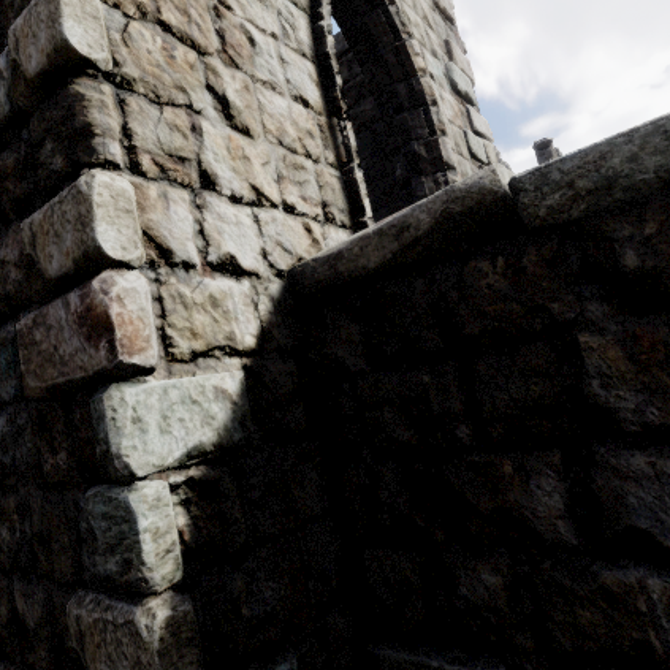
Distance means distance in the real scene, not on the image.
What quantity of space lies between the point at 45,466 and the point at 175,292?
985 mm

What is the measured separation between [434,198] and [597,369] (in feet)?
3.13

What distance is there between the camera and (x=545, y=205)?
201 cm

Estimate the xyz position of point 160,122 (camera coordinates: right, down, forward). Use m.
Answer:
(-0.82, -0.99, 2.26)

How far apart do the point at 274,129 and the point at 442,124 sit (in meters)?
2.88

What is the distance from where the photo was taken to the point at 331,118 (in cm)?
355

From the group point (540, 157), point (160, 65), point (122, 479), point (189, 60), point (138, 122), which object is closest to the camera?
point (122, 479)

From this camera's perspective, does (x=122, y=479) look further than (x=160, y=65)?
No

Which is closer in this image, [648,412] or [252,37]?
[648,412]

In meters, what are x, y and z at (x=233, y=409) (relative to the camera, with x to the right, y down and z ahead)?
(-0.46, 0.33, 2.23)

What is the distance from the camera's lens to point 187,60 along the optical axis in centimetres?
249

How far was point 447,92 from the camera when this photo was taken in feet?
19.6

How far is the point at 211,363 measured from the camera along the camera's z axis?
2.21 m

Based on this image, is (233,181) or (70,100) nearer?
(70,100)

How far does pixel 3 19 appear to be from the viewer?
2.30 metres

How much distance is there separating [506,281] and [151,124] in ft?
5.60

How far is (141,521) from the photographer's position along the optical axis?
177cm

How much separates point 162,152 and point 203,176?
24cm

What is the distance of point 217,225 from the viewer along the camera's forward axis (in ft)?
7.94

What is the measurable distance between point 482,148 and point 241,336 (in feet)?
17.0

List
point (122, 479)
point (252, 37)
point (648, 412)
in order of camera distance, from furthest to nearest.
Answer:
point (252, 37) → point (648, 412) → point (122, 479)

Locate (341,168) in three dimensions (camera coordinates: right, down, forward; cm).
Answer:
(3, -117, 353)

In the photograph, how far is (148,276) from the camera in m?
2.03
